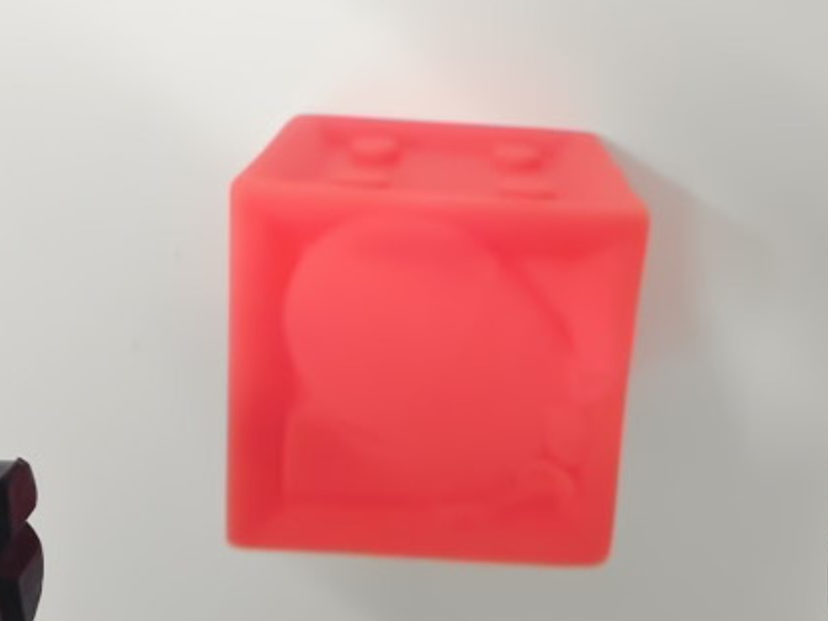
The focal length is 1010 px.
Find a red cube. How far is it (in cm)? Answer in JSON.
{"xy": [434, 289], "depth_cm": 13.3}
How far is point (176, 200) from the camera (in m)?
0.182
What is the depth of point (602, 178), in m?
0.146
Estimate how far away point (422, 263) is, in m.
0.132
